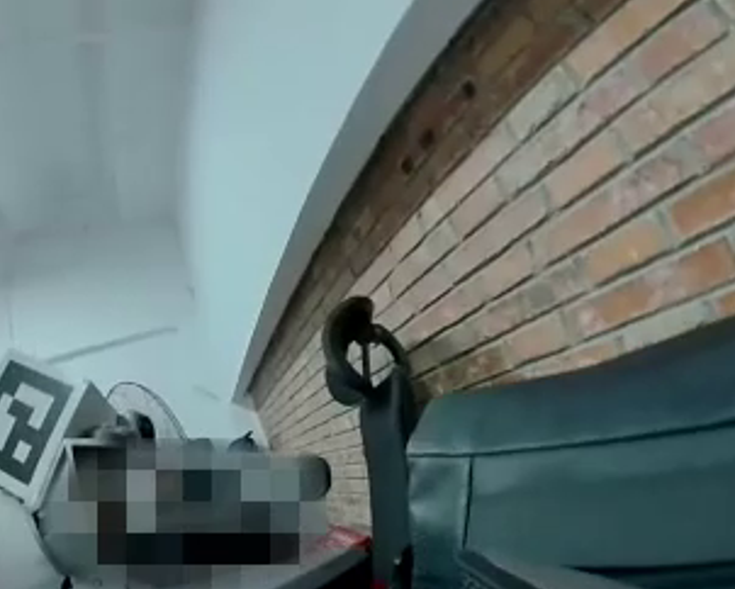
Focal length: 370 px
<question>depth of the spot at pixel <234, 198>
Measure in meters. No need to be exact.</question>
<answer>Its depth is about 1.3 metres.</answer>
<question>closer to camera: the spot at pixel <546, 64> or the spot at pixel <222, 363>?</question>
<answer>That would be the spot at pixel <546, 64>.</answer>
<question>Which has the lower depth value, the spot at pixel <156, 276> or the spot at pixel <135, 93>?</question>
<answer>The closer one is the spot at pixel <135, 93>.</answer>
